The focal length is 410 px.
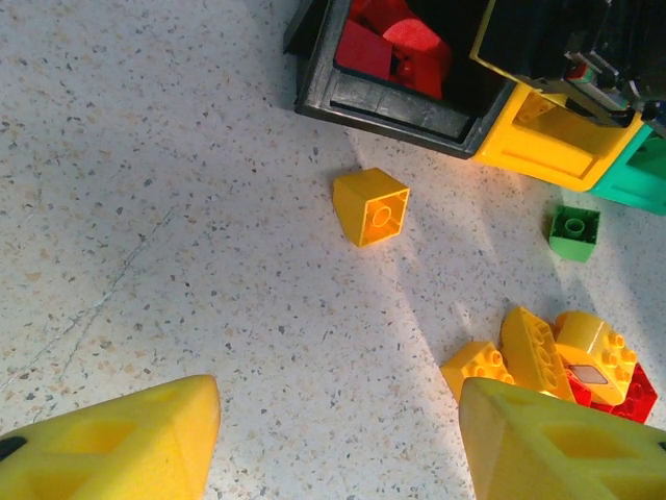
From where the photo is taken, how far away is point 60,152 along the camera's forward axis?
179mm

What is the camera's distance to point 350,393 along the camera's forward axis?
0.218 m

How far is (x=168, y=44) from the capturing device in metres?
0.212

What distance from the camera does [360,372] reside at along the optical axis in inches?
8.79

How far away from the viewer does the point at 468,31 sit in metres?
0.251

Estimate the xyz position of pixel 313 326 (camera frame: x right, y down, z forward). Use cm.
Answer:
(-1.0, 4.1, 21.7)

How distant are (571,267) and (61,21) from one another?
37.4 cm

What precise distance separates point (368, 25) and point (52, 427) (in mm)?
238

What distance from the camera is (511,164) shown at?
0.855 feet

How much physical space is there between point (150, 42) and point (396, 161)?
0.157 meters

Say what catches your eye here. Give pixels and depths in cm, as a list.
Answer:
- green bin [640, 179]: 31.3 cm

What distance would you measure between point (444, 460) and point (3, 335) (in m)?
0.228

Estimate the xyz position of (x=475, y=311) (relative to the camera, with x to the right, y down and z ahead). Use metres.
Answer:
(0.095, 0.042, 0.271)

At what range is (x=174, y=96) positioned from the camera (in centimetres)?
20.8

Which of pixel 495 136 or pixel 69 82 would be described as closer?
pixel 69 82

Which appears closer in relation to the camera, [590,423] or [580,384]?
[590,423]

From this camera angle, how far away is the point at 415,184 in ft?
0.887

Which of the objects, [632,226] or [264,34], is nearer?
[264,34]
